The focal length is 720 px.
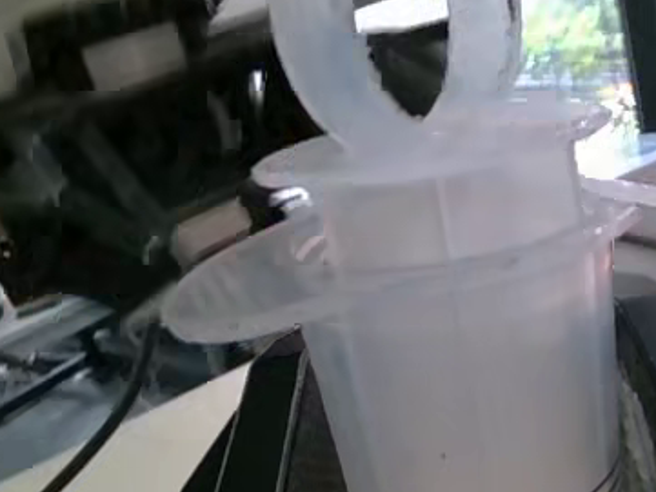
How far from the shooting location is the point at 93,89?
0.478 feet

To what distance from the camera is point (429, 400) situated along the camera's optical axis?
6.8cm

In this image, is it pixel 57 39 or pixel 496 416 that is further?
pixel 57 39

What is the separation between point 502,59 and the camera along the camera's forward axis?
0.225 feet

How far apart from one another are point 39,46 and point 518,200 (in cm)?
11.2

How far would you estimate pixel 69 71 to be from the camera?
0.477 ft

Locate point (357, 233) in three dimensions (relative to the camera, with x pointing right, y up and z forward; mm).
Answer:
(3, 1, 71)

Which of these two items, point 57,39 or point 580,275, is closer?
point 580,275

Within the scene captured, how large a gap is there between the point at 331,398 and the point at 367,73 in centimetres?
3.3

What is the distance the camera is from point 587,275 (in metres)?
0.068

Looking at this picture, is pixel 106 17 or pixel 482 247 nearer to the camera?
pixel 482 247

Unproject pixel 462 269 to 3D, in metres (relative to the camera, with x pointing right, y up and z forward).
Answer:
(0.012, -0.002, 0.065)

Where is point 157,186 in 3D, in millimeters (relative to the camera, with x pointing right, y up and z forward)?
(-34, 12, 150)

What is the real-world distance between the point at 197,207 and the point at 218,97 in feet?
0.077

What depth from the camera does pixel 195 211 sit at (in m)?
0.154

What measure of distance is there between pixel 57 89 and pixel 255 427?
9.7 cm

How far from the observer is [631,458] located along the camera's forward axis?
7.4 centimetres

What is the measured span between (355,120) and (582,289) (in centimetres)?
2.8

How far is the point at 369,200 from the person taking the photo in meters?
0.069

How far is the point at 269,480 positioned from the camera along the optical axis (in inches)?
2.62
